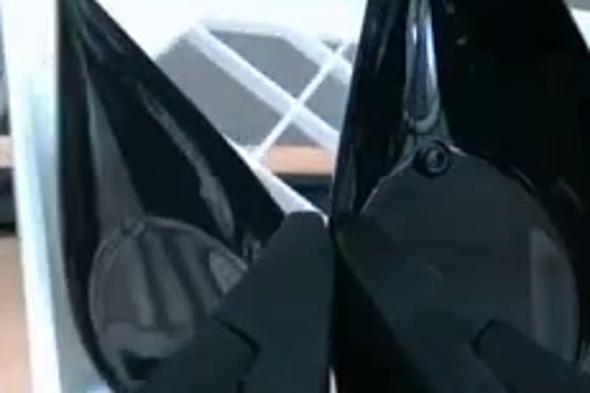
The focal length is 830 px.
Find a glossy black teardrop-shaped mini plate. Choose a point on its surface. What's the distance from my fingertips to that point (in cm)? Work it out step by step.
Where the fingertips would meet: pixel (332, 258), depth ≈ 11.0 cm
Glossy black teardrop-shaped mini plate: pixel (481, 113), depth ≈ 12.7 cm
Ahead = object depth − fingertip depth = 12.7 − 11.0 = 1.7 cm
Right of the fingertips ≈ 2.5 cm
Down from the fingertips ≈ -1.9 cm
Straight-line distance = √(ahead² + right² + down²) = √(1.7² + 2.5² + (-1.9)²) = 3.6 cm
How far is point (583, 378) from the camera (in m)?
0.064
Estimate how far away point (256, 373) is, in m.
0.064
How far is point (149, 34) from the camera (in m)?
0.224
